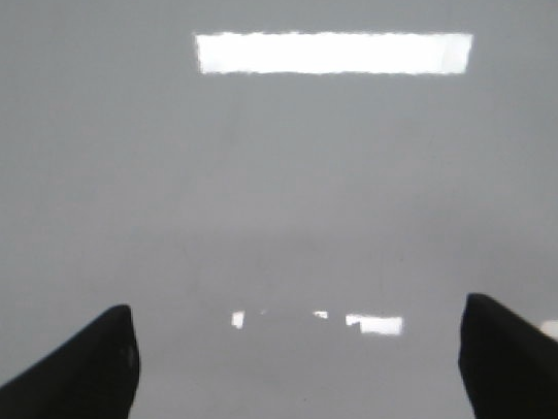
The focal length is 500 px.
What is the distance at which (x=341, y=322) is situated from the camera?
13.60 inches

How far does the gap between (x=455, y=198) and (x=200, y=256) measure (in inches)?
7.15

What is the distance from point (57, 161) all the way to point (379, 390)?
271mm

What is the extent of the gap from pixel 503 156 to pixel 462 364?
0.887ft

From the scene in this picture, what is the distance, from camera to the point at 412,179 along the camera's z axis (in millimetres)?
351

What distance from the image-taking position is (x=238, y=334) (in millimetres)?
347

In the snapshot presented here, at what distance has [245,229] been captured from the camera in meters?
0.352

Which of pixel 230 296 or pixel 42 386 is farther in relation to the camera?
pixel 230 296

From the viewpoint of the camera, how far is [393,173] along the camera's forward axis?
35.2cm

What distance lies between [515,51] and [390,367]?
0.786ft

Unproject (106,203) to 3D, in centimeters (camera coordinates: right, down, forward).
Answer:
(-11.9, -0.4, 35.6)

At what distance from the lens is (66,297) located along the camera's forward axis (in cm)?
35.1

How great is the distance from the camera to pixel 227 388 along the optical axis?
34.5 cm

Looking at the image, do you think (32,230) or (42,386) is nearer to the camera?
(42,386)

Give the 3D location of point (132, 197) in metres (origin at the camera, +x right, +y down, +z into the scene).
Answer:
(-0.101, -0.008, 0.356)

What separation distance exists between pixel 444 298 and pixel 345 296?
0.222 ft

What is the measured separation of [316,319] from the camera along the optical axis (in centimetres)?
34.6

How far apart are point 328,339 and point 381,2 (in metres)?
0.241

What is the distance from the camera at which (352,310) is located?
346mm

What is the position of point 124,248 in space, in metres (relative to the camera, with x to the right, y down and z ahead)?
(-0.106, 0.026, 0.353)
